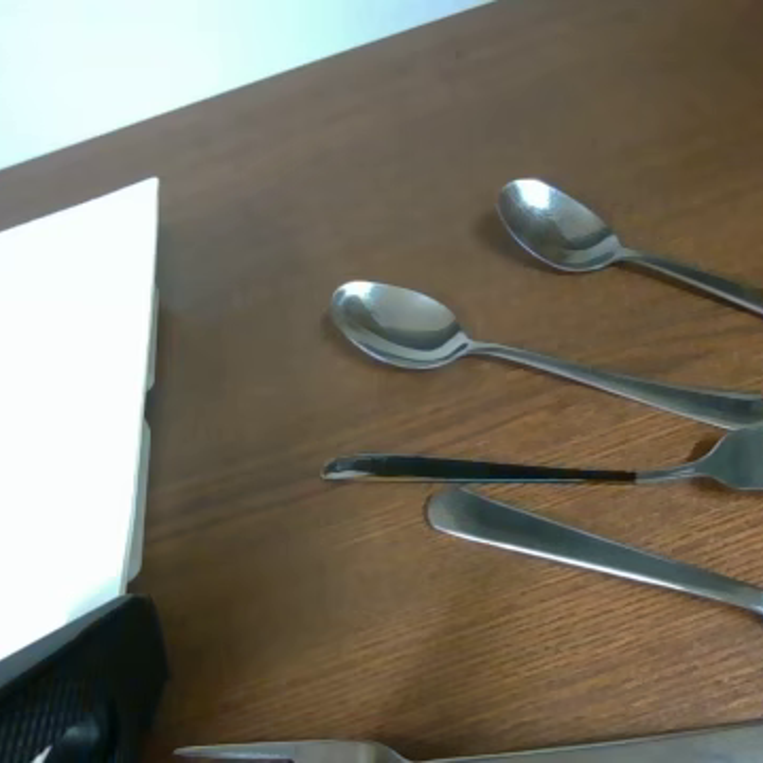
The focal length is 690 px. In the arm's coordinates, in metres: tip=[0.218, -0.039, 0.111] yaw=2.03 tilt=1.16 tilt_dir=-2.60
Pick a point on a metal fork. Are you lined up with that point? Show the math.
Metal fork: at (473, 518)
Going straight down, the gripper lands: below the image
Gap right in the image ~ -0.028 m
Gap up in the image ~ 0.090 m
Image right, in the arm's axes = (cos(yaw), sin(yaw)) = (cos(2.03), sin(2.03)) = (-0.443, 0.896)
Image up, in the arm's axes = (-sin(yaw), cos(yaw)) = (-0.896, -0.443)
Move = gap right * image right + gap up * image up = -0.028 * (-0.443, 0.896) + 0.090 * (-0.896, -0.443) = (-0.068, -0.065) m
New position = tip + move = (0.218, -0.039) + (-0.068, -0.065) = (0.150, -0.104) m
Length of the move = sqrt((-0.068)**2 + (-0.065)**2) = 0.094 m
Lined up (within 0.02 m)? 0.094 >= 0.02, so no
